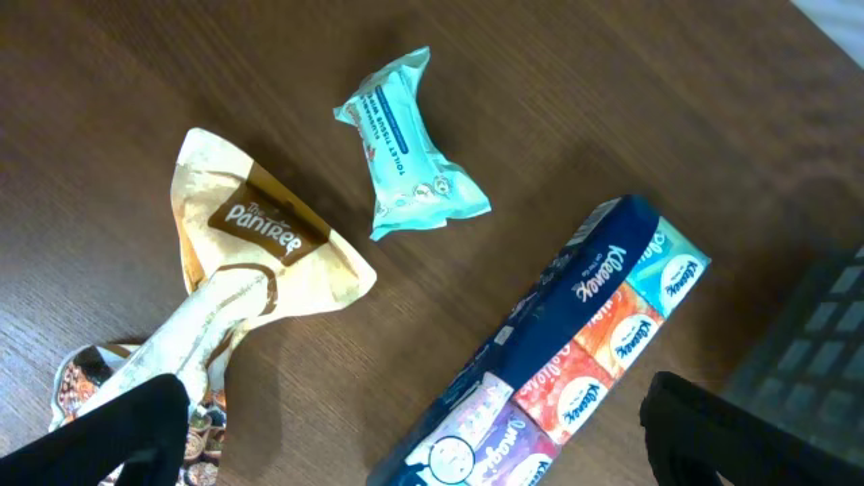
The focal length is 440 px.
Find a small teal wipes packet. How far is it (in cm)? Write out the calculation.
Pixel: (427, 193)
Endpoints: (373, 74), (433, 227)
Span in pixels = √((433 − 373)² + (227 − 74)²) = 164 px
Real span ≈ 11.0 cm
Depth = focal length × real span / span in pixels = 440 × 11.0 / 164 = 29.5 cm
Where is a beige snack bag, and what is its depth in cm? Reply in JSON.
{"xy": [274, 269], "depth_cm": 27.1}
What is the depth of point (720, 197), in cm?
36.5
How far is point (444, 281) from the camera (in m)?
0.326
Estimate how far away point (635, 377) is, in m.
0.339
